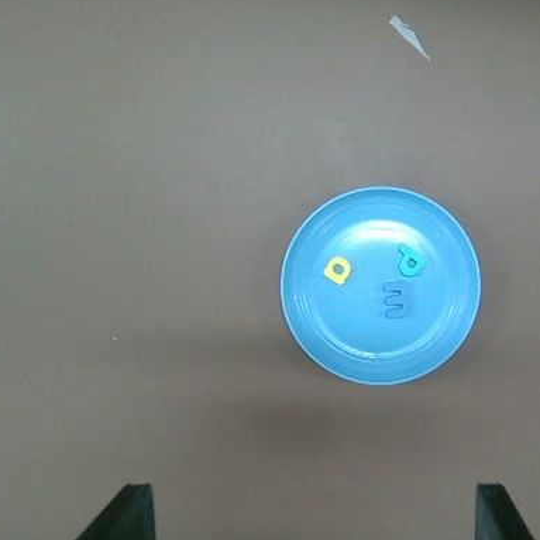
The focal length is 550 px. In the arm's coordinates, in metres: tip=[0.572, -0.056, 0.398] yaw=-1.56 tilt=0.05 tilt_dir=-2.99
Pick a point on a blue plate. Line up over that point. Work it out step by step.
Blue plate: pixel (379, 272)
Where the gripper would land: (338, 298)
Gap right in the picture ≈ 0.042 m
Gap up in the picture ≈ 0.026 m
Picture right, in the arm's axes = (cos(yaw), sin(yaw)) = (cos(-1.56), sin(-1.56)) = (0.011, -1.000)
Picture up, in the arm's axes = (-sin(yaw), cos(yaw)) = (1.000, 0.011)
Move = gap right × picture right + gap up × picture up = 0.042 × (0.011, -1.000) + 0.026 × (1.000, 0.011) = (0.026, -0.042) m
Target = tip + move = (0.572, -0.056) + (0.026, -0.042) = (0.598, -0.098) m
Distance to move = √(0.026² + (-0.042)²) = 0.049 m
Lined up before moving (within 0.02 m)? 0.049 ≥ 0.02, so no
